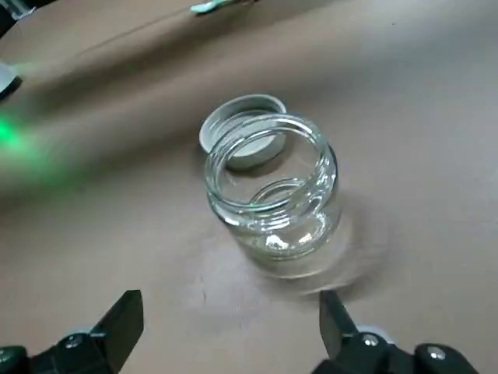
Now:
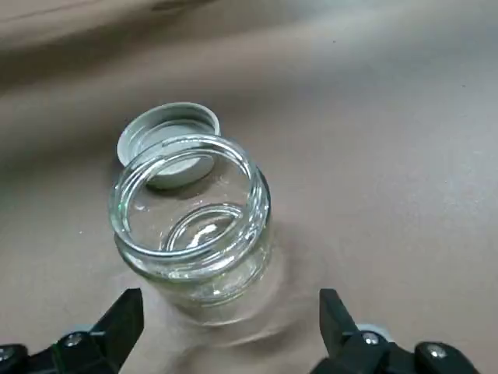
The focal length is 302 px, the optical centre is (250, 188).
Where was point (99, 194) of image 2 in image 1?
[188, 176]
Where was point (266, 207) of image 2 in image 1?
[333, 170]
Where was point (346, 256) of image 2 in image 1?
[412, 220]
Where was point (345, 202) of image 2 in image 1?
[410, 171]
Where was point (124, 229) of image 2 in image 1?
[215, 188]
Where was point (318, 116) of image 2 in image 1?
[381, 95]
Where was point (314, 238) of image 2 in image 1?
[380, 204]
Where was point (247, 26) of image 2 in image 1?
[308, 19]
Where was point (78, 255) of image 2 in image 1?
[175, 224]
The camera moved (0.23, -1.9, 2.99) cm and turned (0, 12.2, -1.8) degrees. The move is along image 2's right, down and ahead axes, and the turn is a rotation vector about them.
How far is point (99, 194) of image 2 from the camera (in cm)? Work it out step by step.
Match in image 1: (188, 176)
Lens distortion: small
With the camera's turn undone = (188, 176) rotated by (0, -12.2, 1.8) degrees = (117, 172)
Shift in y = 172 - 194 = -22 px
Pixels from centre = 172 - 188 = -16 px
Depth = (focal length * move down - pixels from centre * move ahead) / shift = (302 * (-1.9) - (-16) * 2.99) / (-22) = (-573.8 - (-47.84)) / (-22) = -525.96 / (-22) = 23.9 cm
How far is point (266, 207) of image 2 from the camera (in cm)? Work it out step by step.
Match in image 1: (333, 170)
Lens distortion: small
With the camera's turn undone = (333, 170) rotated by (0, -12.2, 1.8) degrees = (267, 172)
Shift in y = 172 - 207 = -35 px
Pixels from centre = 172 - 188 = -16 px
Depth = (focal length * move down - pixels from centre * move ahead) / shift = (302 * (-1.9) - (-16) * 2.99) / (-35) = (-573.8 - (-47.84)) / (-35) = -525.96 / (-35) = 15.0 cm
